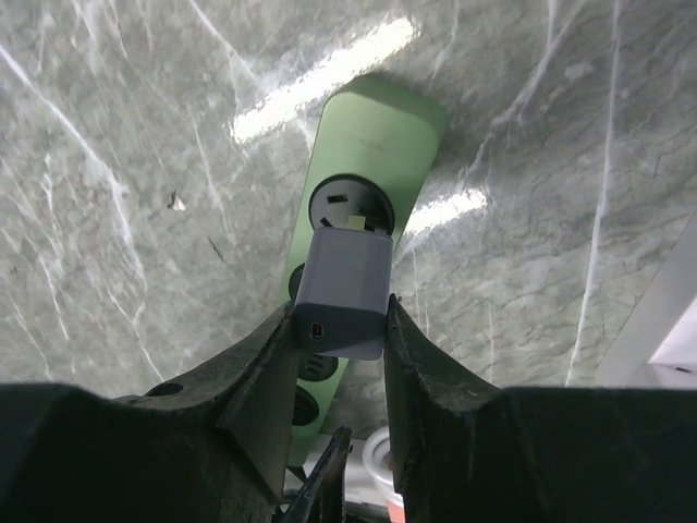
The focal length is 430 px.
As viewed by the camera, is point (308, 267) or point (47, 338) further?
point (47, 338)

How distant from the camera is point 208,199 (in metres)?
0.23

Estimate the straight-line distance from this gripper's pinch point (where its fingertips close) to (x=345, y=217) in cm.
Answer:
4.4

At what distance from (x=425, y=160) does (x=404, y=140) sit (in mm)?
11

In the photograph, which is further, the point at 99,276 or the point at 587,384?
the point at 99,276

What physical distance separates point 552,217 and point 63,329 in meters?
0.36

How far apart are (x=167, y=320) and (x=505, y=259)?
22.7 cm

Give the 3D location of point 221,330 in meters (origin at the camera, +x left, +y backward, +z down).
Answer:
(0.090, -0.284, 0.048)

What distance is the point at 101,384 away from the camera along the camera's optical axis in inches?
14.45

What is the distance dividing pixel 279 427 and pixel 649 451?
0.10 m

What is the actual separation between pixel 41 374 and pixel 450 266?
0.39 metres

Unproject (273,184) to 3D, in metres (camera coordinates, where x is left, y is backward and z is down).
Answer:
(0.041, -0.215, -0.037)

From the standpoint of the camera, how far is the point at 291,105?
0.19 metres

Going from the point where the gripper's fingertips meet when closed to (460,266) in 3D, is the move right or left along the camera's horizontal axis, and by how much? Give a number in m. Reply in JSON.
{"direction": "right", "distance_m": 0.056}

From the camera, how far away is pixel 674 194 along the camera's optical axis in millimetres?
165

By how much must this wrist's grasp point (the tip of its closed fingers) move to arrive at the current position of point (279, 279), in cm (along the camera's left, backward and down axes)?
(3.9, -9.7, -0.7)

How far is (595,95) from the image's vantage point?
0.512ft

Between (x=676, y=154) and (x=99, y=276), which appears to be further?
(x=99, y=276)

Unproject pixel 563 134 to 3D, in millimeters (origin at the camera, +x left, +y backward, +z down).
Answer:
(-81, -166, -48)

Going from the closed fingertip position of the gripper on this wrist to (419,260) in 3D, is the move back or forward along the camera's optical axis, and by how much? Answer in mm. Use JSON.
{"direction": "forward", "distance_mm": 64}

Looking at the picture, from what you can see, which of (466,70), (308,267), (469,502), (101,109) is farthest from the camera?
(101,109)

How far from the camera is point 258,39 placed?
0.18 m

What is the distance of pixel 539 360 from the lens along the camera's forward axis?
223 mm

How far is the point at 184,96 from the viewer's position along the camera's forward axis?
8.02 inches

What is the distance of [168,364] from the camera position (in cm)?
32.2

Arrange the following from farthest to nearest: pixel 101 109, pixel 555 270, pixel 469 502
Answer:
pixel 101 109
pixel 555 270
pixel 469 502

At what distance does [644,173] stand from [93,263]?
12.46 inches
